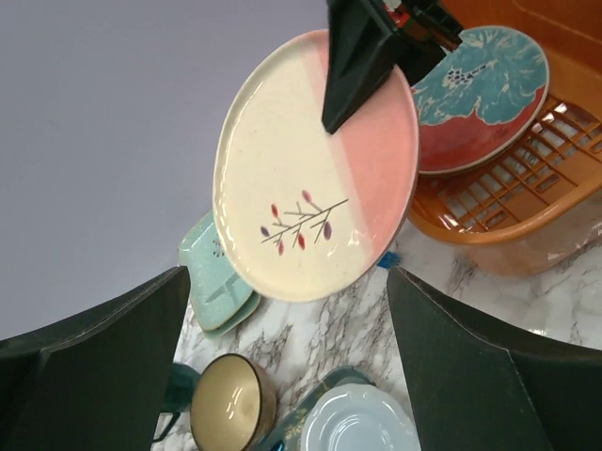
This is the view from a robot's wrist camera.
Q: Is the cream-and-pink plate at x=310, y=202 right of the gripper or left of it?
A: Right
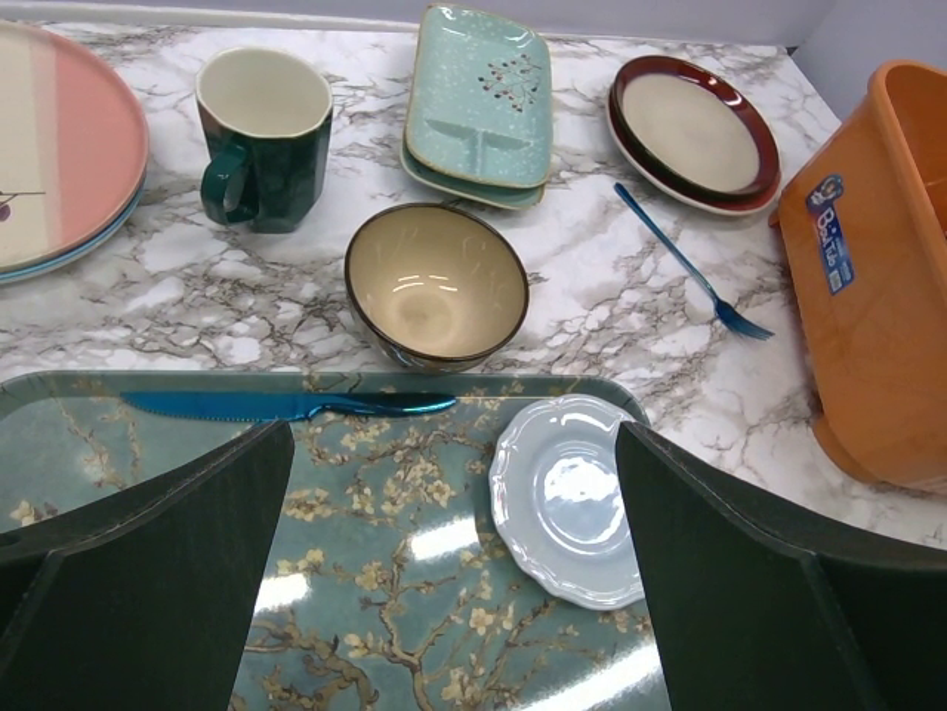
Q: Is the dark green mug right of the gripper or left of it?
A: Left
